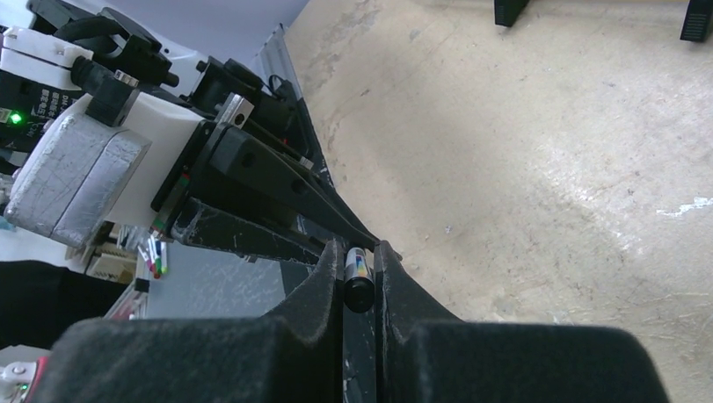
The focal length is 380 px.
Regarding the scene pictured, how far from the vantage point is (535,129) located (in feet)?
0.97

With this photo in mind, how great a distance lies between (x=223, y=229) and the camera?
187mm

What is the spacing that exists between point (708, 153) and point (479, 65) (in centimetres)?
19.8

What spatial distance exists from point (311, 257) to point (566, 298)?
16.5 centimetres

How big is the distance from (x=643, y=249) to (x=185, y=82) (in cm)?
47.6

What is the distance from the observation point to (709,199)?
206 mm

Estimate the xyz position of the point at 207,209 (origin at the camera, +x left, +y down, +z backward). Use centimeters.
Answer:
(7.0, 0.4, -17.9)

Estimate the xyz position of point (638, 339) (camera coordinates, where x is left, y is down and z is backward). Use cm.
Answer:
(-15.8, 7.8, -20.7)

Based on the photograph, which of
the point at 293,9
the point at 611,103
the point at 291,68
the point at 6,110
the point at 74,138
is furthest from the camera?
the point at 293,9

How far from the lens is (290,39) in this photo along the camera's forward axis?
713 mm

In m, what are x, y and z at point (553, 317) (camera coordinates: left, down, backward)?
(-0.128, 0.075, -0.242)

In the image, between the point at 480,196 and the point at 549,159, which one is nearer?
the point at 549,159

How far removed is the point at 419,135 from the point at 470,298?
17.4cm

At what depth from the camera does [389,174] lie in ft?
1.30

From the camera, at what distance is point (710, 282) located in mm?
194

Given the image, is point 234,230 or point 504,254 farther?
point 504,254

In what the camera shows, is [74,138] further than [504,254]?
No

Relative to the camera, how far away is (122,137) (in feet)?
0.43

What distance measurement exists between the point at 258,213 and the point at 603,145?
232 mm

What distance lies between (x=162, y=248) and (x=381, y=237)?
0.58 meters

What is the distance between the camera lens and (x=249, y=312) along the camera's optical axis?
486 millimetres

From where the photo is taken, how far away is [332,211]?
0.21 m

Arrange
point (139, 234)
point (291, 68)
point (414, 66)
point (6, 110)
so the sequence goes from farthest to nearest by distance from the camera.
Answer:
point (139, 234) → point (291, 68) → point (414, 66) → point (6, 110)
